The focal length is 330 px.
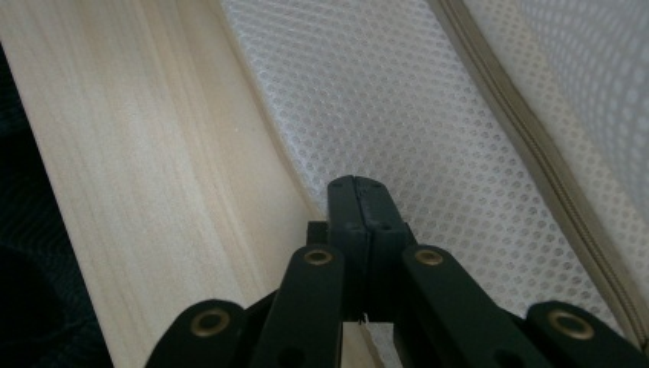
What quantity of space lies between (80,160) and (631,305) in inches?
6.76

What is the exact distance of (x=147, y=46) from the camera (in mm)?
118

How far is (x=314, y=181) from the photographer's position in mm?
97

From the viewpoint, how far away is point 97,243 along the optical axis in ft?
0.35

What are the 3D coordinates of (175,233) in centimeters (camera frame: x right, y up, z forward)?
(-4.8, -1.6, 10.7)

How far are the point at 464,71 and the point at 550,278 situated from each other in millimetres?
64

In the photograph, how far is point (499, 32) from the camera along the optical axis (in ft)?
0.33

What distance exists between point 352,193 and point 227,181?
46 mm

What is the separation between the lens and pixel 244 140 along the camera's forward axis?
112 millimetres

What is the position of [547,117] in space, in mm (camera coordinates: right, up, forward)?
(68, 20, 100)

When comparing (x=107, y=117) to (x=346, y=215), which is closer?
(x=346, y=215)

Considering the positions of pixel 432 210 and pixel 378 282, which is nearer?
pixel 378 282

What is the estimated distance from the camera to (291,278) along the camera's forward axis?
6.1cm

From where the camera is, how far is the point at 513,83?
10.1 centimetres

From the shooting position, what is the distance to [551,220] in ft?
0.31

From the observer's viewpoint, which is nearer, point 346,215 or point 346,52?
point 346,215

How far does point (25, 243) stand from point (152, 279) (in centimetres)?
6.0
